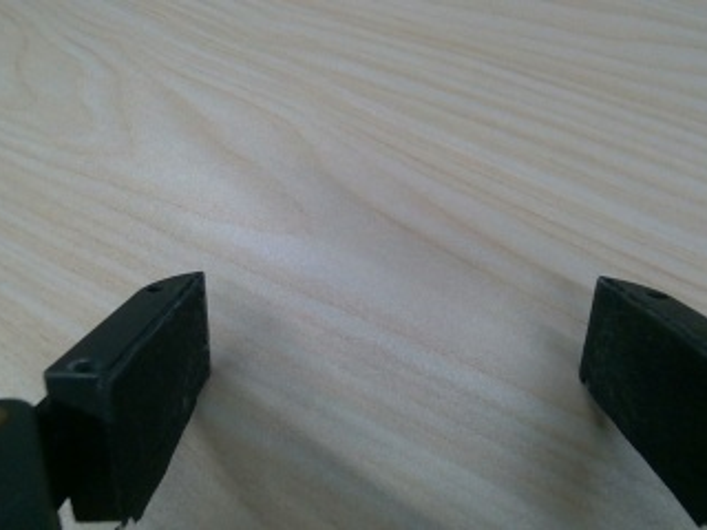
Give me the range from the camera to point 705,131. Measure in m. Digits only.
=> 0.138
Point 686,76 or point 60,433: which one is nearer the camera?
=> point 60,433
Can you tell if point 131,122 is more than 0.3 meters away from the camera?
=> no
